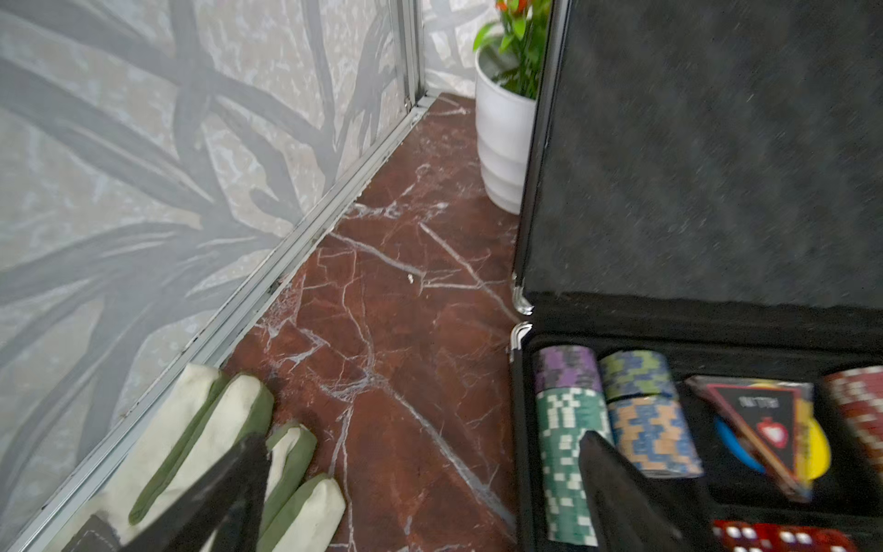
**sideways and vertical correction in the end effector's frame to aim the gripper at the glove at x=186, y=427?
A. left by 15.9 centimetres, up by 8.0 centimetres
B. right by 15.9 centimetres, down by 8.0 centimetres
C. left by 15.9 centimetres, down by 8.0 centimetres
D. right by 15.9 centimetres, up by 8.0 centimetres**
C. left by 15.9 centimetres, down by 8.0 centimetres

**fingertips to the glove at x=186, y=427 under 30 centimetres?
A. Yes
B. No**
A. Yes

